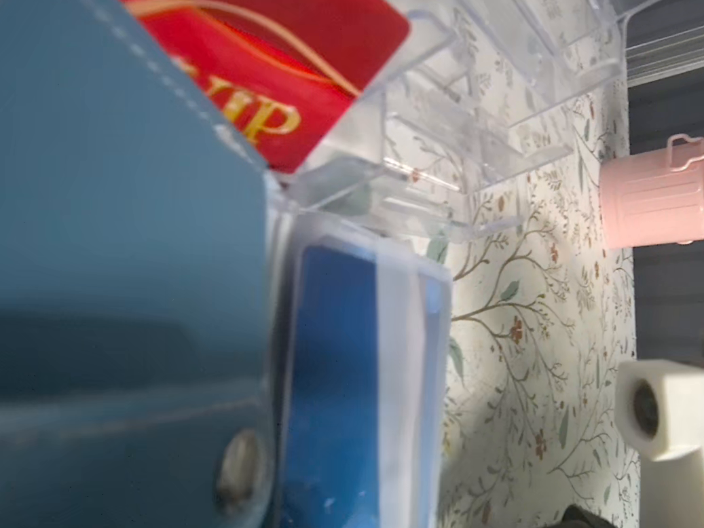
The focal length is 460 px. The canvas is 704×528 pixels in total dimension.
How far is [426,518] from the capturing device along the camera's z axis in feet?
0.375

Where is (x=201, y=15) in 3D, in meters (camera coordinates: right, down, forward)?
(-0.023, -0.038, 0.086)

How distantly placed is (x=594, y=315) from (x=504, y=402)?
212mm

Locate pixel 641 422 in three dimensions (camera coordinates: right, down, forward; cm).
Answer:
(11.1, 5.7, 15.3)

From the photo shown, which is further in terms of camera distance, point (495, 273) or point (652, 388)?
point (495, 273)

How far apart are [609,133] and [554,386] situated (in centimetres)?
32.8

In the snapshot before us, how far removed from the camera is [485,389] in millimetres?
216

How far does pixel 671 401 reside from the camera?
0.137 metres

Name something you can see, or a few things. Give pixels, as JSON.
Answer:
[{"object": "credit cards", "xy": [336, 389]}]

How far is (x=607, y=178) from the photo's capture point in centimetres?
42.8

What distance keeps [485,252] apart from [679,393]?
11.2 cm

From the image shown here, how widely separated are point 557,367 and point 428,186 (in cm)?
18.6

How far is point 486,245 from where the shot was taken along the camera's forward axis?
0.229 meters

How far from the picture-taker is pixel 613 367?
1.401 feet

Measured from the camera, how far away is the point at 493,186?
0.240m

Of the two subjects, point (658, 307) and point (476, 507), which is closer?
point (476, 507)

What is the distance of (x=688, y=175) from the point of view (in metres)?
0.372

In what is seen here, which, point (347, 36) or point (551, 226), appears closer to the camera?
point (347, 36)
